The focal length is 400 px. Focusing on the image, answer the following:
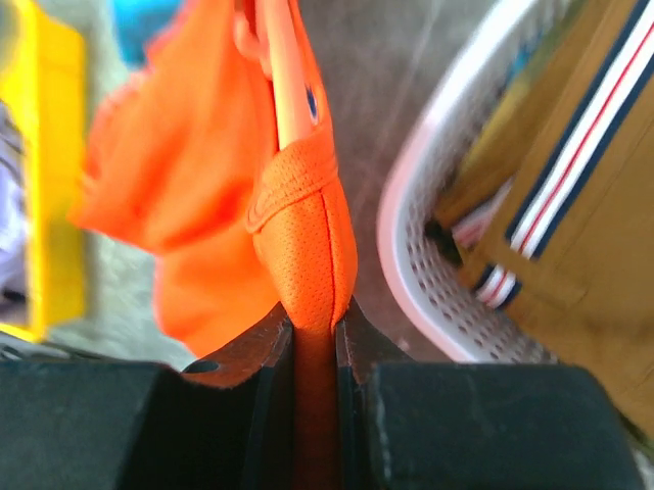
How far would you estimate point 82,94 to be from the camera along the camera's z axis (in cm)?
47.0

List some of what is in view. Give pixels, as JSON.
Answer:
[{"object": "hanger", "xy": [288, 82]}]

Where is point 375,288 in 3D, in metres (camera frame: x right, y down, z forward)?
(0.034, 0.038, 0.336)

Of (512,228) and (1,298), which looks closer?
(512,228)

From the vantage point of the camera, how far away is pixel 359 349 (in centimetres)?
8.5

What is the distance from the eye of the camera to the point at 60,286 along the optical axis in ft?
1.535

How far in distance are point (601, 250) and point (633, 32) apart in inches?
3.59

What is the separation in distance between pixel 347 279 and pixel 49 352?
0.612m

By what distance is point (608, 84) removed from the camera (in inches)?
6.60

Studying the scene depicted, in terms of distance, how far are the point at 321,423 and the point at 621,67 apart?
0.594ft

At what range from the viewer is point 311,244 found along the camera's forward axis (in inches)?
4.21

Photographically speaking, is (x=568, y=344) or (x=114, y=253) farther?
(x=114, y=253)

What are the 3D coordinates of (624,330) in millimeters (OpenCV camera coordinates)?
(135, 41, 184)

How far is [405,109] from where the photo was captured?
12.28 inches

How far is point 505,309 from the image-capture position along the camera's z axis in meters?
0.206

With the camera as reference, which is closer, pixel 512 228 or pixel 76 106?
pixel 512 228

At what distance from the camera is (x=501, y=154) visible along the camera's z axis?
0.210 metres
